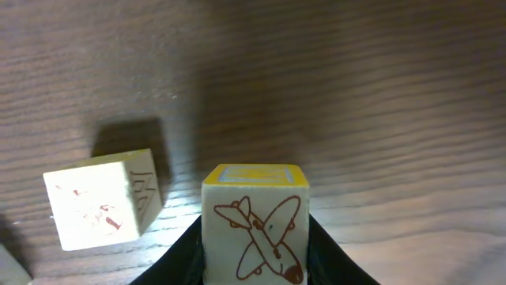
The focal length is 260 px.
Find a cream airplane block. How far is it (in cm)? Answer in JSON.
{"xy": [254, 213], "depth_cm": 6.8}
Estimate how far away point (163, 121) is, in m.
0.119
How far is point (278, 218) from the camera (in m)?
0.069
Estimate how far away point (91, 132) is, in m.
0.119
